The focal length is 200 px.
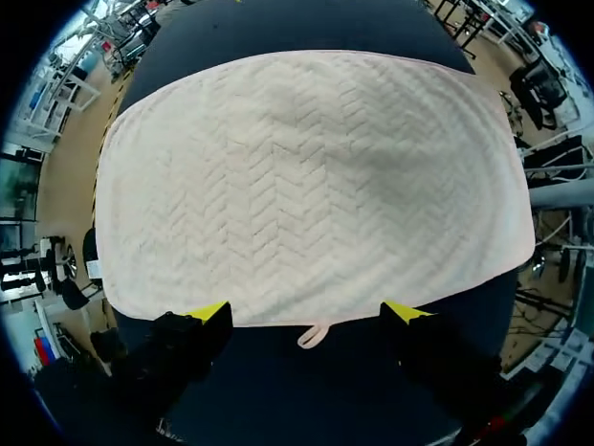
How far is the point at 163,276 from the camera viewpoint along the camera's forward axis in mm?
194

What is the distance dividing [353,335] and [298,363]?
6.8 cm

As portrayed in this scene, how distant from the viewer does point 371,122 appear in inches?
7.42

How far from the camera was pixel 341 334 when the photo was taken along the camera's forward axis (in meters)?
0.183

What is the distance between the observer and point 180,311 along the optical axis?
19.3 centimetres

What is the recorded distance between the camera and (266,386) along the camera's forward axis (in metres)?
0.184

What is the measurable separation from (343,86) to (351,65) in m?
0.043

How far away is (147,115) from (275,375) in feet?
1.263

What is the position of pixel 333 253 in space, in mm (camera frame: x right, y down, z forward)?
(34, 28, 188)

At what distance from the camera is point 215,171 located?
0.195 m

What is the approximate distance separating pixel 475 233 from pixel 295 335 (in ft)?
0.813

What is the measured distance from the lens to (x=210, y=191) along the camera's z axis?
195mm

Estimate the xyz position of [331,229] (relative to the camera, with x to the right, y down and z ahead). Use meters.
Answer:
(0.032, 0.006, 0.189)

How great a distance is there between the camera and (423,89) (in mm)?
186

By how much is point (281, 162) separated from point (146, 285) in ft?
0.727

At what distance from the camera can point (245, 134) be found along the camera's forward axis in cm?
19.4

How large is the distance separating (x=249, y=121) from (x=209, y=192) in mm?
87

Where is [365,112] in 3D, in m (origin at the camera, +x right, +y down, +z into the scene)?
(0.074, -0.121, 0.189)
